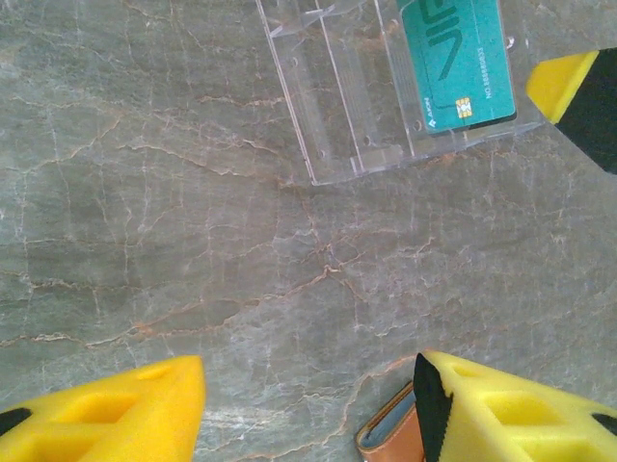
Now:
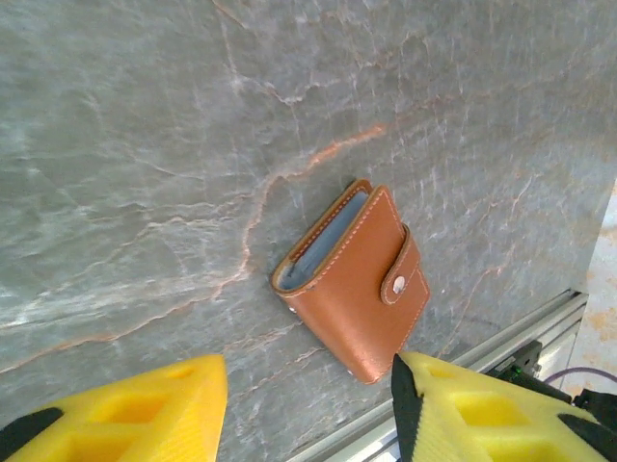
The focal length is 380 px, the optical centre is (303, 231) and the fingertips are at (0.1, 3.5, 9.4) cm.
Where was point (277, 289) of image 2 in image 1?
[359, 445]
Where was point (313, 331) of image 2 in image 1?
out of view
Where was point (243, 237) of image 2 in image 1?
[344, 409]
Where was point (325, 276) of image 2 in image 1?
[390, 444]
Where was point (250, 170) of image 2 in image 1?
[354, 371]
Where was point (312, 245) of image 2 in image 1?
[382, 420]
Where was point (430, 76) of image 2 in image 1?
[463, 319]
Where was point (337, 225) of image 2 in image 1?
[399, 410]
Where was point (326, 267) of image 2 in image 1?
[390, 437]
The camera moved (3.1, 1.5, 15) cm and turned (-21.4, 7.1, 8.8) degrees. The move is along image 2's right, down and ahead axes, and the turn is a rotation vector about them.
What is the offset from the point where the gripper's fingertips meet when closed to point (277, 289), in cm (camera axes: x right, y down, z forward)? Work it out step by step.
In image 1: (359, 445)
Lens distortion: small
Corrected for the turn = (359, 445) rotated by (21.4, -7.1, -8.8) degrees = (325, 277)
Shift in x = 325 - 277 = 48 px
Pixels from centre = 325 - 303 = 22 px
Depth = (focal length * move right - pixels from centre * move ahead) / shift = (380 * 3.1 - 22 * 15) / 48 = (1178 - 330) / 48 = 848 / 48 = 17.7 cm
Right of the camera = (x - centre x) * depth / focal length = (277 - 303) * 17.7 / 380 = -1.2 cm
Down from the camera = (y - centre y) * depth / focal length = (289 - 231) * 17.7 / 380 = 2.7 cm
From the fingertips = (right, down, depth) - fingertips = (-1.2, 2.7, 17.7) - (0.1, 3.5, 9.4) = (-1.3, -0.8, 8.3) cm
Between the fingers? no
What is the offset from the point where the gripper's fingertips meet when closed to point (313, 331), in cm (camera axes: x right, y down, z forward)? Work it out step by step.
In image 1: out of view, so can't triangulate
Depth by eye ≈ 19.1 cm
Right of the camera = (x - centre x) * depth / focal length = (313 - 303) * 19.1 / 380 = 0.5 cm
Down from the camera = (y - centre y) * depth / focal length = (331 - 231) * 19.1 / 380 = 5.0 cm
From the fingertips = (right, down, depth) - fingertips = (0.5, 5.0, 19.1) - (0.1, 3.5, 9.4) = (0.4, 1.5, 9.7) cm
Between the fingers? no
